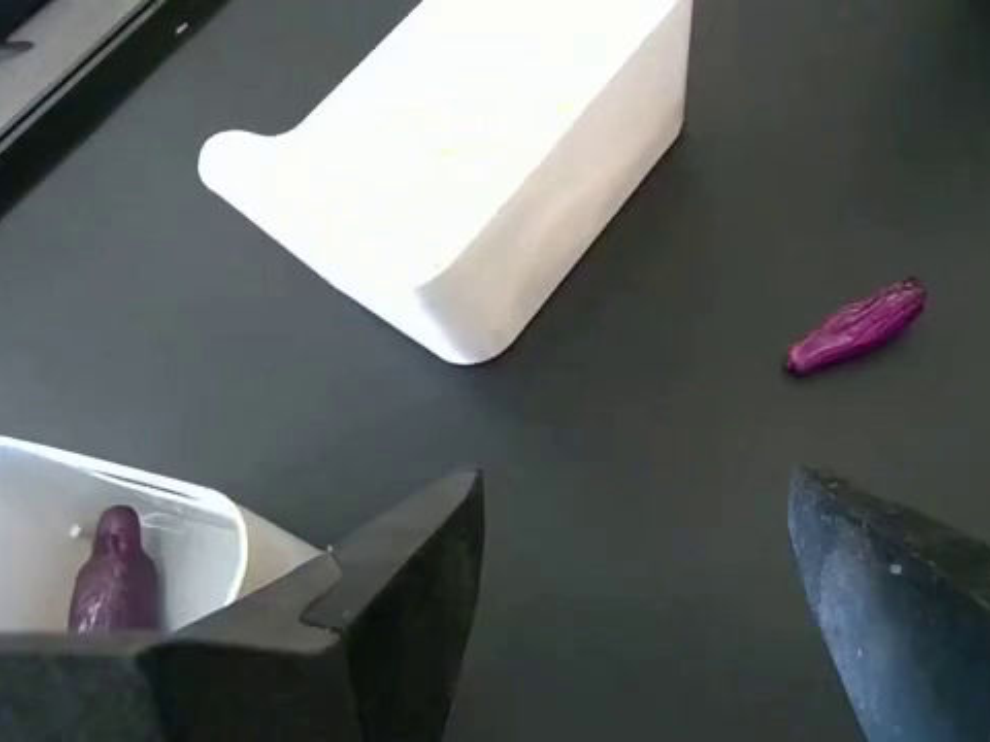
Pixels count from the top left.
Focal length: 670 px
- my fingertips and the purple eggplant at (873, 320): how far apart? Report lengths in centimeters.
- Roughly 19 cm.
